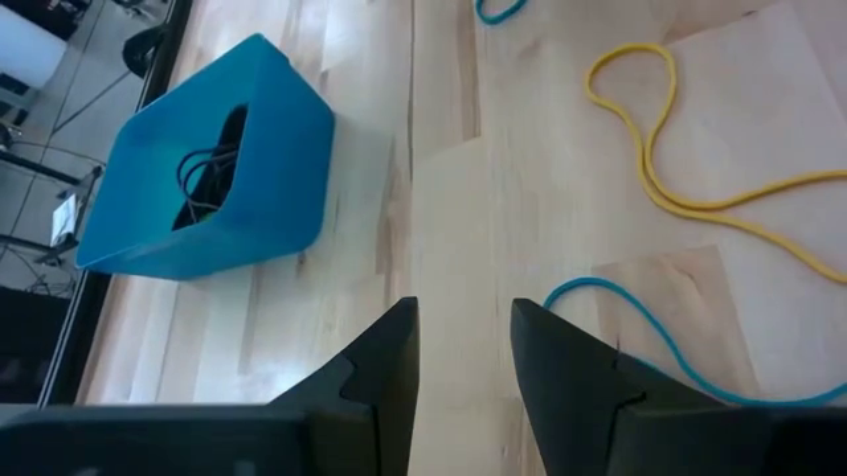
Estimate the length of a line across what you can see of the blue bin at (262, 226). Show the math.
Physical span ≈ 19.4 cm
Edges: (89, 269), (328, 108)
Span in the image = √((328 - 89)² + (269 - 108)²) = 288 px
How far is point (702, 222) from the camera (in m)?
0.153
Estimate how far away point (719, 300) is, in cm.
14.3
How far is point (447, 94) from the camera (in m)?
0.245
